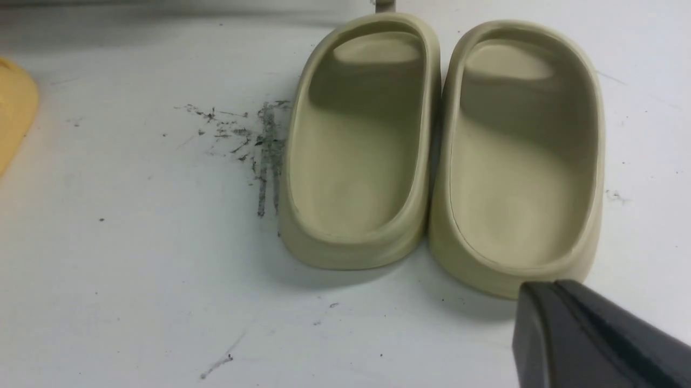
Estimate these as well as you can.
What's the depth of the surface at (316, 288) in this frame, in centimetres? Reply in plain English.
The camera is separated from the surface at (316, 288) by 27.0 cm.
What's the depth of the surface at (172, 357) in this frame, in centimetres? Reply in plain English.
The camera is separated from the surface at (172, 357) by 24.3 cm.
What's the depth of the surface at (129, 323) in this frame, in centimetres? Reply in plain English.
The camera is separated from the surface at (129, 323) by 25.8 cm.
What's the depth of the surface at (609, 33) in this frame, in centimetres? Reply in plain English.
The camera is separated from the surface at (609, 33) by 46.6 cm.
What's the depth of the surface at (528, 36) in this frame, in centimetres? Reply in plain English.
The camera is separated from the surface at (528, 36) by 32.0 cm.
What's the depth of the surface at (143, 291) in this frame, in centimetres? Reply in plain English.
The camera is separated from the surface at (143, 291) by 27.2 cm.
